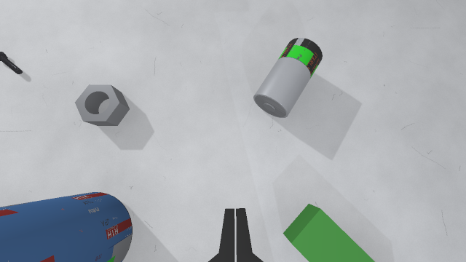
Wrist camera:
Along the viewing direction, how far away is the battery?
1: 9.4cm
2: 14.8cm
3: 23.3cm
-> 2: 14.8cm
nearest to the jaws — the nut or the bolt?
1: the bolt
2: the nut
-> 2: the nut
How far up or down in the gripper frame must the TCP shift to be aligned with the battery?
1: down 7.4cm
2: up 7.4cm
-> 2: up 7.4cm
How much higher or lower than the tool line is the spot at (9, 141), as seen by the wrist camera? Use centimetres.
-> up 1.9cm
Find the left/right offset of the battery relative to the tips of the gripper.
1: right 4.2cm
2: left 4.2cm
-> 1: right 4.2cm
Shift the hand to face the spot at (147, 125): how much over and up or down?
1: right 7.9cm / up 3.0cm
2: right 7.9cm / down 3.0cm
3: left 7.9cm / up 3.0cm
4: left 7.9cm / down 3.0cm
-> 3: left 7.9cm / up 3.0cm
